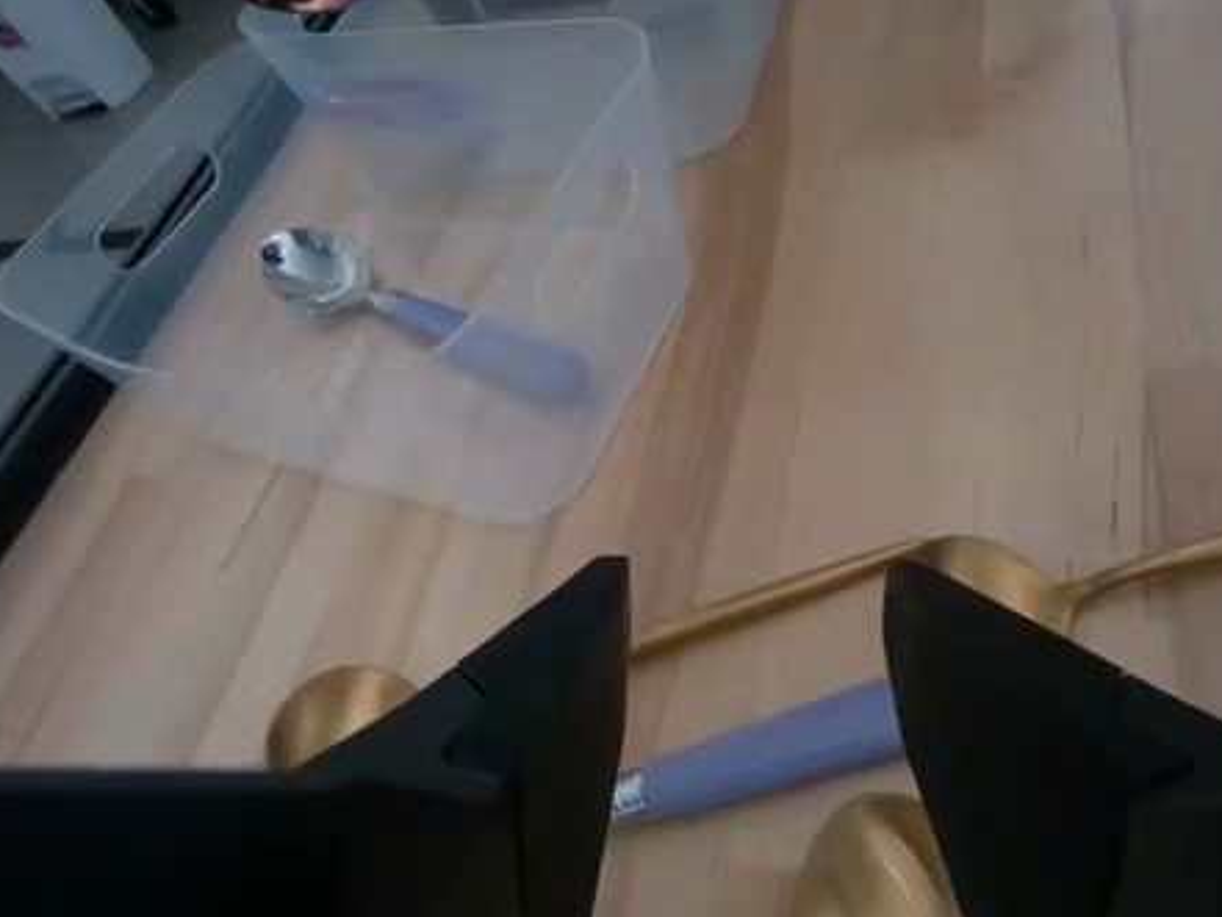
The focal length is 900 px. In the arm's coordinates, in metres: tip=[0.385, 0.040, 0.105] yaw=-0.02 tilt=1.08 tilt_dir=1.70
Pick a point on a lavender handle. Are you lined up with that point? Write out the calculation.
Lavender handle: pixel (829, 738)
Going straight down, the gripper lands at: (875, 850)
Gap right in the picture ~ -0.008 m
Gap up in the picture ~ 0.027 m
Picture right, in the arm's axes = (cos(yaw), sin(yaw)) = (cos(-0.02), sin(-0.02)) = (1.000, -0.020)
Picture up, in the arm's axes = (-sin(yaw), cos(yaw)) = (0.020, 1.000)
Move = gap right * picture right + gap up * picture up = -0.008 * (1.000, -0.020) + 0.027 * (0.020, 1.000) = (-0.007, 0.027) m
Goal = tip + move = (0.385, 0.040) + (-0.007, 0.027) = (0.378, 0.067) m
Distance to move = sqrt((-0.007)**2 + 0.027**2) = 0.028 m
Lined up (within 0.02 m)? 0.028 >= 0.02, so no
